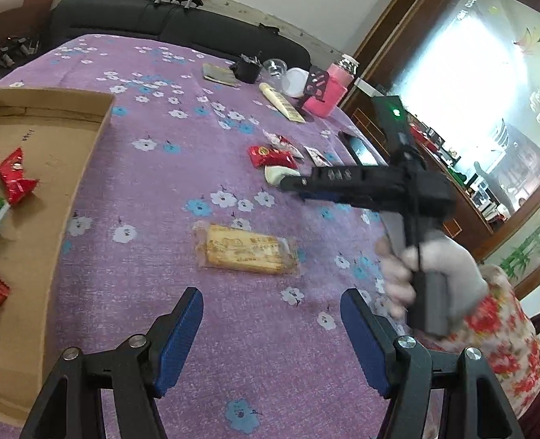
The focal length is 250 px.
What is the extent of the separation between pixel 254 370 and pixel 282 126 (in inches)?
16.15

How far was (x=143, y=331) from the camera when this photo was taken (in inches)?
5.11

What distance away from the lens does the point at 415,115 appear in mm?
1403

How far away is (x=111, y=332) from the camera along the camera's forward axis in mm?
118

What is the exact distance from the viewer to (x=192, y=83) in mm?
410

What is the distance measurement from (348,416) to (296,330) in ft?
0.289

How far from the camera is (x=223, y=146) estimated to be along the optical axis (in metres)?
0.312

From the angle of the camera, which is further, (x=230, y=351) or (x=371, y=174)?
(x=371, y=174)

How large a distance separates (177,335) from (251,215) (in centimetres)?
17.4

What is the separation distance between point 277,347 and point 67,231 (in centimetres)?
18.1

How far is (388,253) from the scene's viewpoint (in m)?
0.203

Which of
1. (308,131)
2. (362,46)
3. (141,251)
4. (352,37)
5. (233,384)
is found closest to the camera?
(233,384)

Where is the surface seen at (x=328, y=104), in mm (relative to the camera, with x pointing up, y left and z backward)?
(297, -151, -582)

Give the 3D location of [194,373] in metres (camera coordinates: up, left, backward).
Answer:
(-0.095, 0.047, -0.127)

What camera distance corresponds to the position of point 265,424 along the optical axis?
0.119 m

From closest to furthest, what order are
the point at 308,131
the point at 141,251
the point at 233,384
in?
the point at 233,384
the point at 141,251
the point at 308,131

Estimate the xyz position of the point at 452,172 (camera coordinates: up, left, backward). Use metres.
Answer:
(0.220, -0.828, -0.892)

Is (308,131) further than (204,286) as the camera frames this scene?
Yes

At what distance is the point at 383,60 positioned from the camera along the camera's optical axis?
124.9 centimetres

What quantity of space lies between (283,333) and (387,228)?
0.129 meters

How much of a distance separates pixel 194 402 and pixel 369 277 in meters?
0.229

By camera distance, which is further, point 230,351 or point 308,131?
point 308,131

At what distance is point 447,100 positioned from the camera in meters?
1.252
